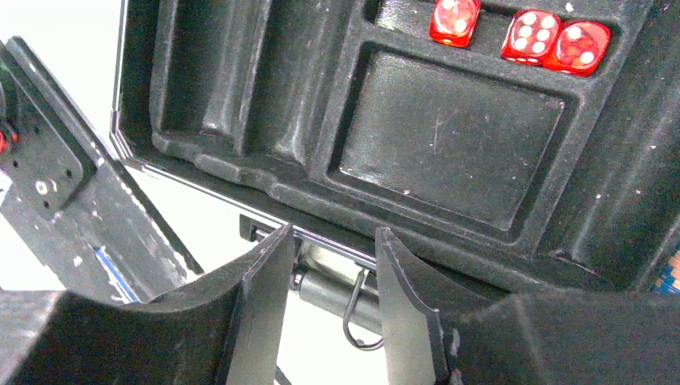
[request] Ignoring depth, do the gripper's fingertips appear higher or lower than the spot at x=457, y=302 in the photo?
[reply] higher
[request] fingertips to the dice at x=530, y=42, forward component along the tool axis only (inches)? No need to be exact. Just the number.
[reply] 2
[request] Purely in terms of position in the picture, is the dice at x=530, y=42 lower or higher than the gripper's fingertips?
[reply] higher
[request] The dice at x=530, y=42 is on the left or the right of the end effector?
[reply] right
